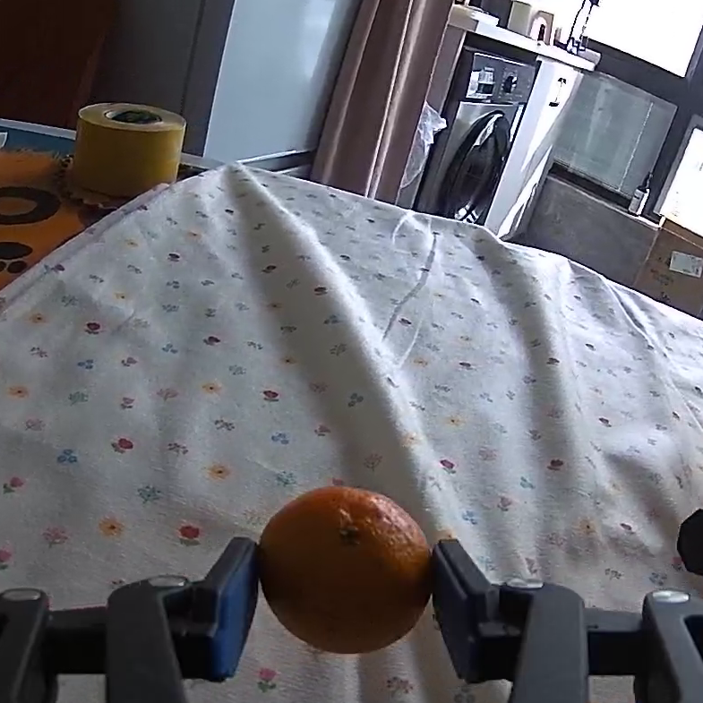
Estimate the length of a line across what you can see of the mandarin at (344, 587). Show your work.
Real size ≈ 3.7 cm
Opposite edges: (344, 486), (344, 654)
Apparent size = 654 − 486 = 168 px
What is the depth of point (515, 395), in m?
0.34
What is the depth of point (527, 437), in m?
0.31
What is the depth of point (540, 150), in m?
2.43
